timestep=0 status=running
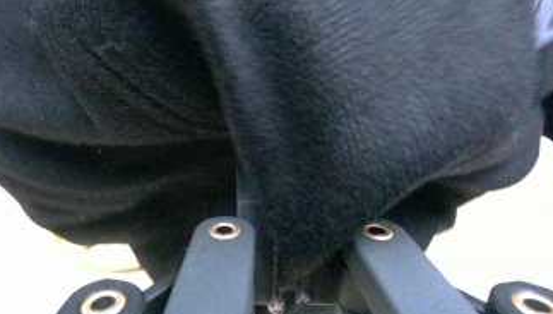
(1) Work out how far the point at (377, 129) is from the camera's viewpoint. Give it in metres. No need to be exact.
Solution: 0.07 m.
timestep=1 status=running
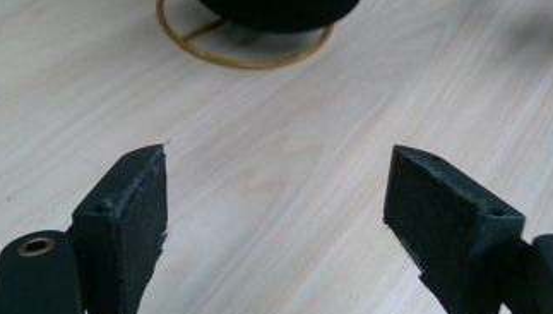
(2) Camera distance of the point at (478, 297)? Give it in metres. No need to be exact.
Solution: 0.08 m.
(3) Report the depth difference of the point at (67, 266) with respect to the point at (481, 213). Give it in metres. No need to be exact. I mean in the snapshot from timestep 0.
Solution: -0.07 m.
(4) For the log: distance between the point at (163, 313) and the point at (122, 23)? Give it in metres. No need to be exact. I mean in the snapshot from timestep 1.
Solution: 0.24 m.
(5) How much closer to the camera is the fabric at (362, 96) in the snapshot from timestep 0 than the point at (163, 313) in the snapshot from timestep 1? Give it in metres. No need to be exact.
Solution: 0.12 m.
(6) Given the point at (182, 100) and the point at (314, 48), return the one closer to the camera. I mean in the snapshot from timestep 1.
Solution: The point at (182, 100).
